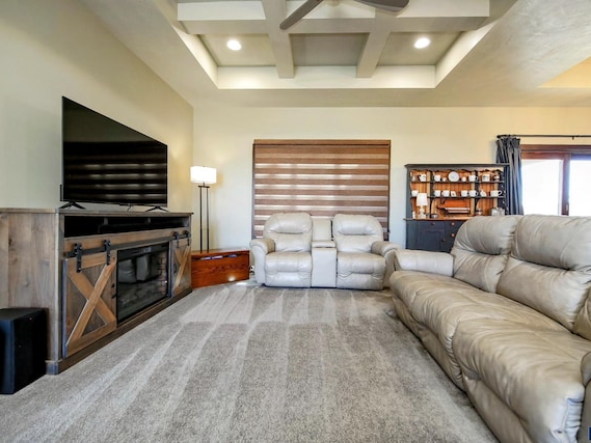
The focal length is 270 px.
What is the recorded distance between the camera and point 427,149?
4.57 metres

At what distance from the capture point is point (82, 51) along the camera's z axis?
7.93 ft

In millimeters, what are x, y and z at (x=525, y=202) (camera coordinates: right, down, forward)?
(3842, -311, 4495)

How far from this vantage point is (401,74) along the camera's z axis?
3.78 metres

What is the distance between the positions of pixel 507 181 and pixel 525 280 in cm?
345

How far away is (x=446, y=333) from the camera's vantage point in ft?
4.65

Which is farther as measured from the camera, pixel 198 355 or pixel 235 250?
pixel 235 250

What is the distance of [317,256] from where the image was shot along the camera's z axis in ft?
11.3

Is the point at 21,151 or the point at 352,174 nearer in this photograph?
the point at 21,151

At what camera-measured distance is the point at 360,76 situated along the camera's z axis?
3732mm

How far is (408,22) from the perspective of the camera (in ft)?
8.51

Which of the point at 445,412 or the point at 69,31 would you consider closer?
the point at 445,412

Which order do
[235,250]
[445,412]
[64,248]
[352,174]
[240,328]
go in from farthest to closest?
1. [352,174]
2. [235,250]
3. [240,328]
4. [64,248]
5. [445,412]

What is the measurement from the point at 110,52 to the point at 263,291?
9.69ft

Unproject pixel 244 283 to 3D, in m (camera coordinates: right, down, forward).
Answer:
(-0.68, 0.84, 3.70)

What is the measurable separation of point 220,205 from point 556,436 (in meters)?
4.51

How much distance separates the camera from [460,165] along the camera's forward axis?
4.26 metres

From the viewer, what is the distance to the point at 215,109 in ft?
15.4

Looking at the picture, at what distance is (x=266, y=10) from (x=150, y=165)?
187 cm

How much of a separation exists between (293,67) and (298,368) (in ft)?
11.8

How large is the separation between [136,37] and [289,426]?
353cm

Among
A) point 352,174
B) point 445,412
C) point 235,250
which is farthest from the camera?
point 352,174

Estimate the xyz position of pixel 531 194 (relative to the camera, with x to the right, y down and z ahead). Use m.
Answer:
(3.93, -0.45, 4.47)
